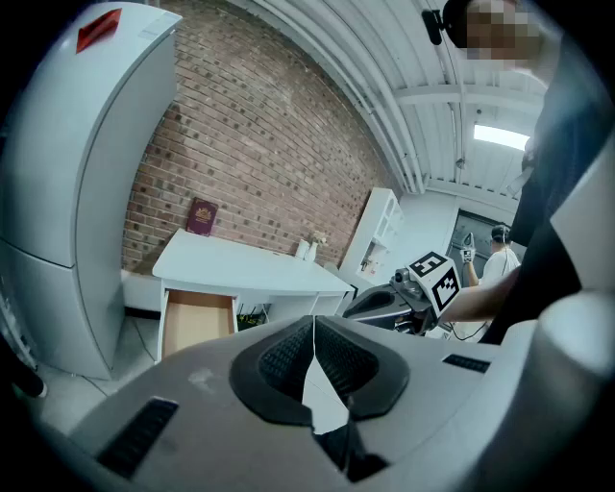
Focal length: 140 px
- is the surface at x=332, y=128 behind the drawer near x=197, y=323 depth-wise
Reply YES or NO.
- YES
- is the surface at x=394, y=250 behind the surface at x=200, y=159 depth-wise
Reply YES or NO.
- YES
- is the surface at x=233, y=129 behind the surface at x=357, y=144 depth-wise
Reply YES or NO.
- NO
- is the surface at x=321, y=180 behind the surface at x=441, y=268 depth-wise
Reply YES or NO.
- YES
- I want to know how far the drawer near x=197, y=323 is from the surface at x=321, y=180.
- Close to 53.6 inches.
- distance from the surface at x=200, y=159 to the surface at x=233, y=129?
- Roughly 11.0 inches in a straight line.
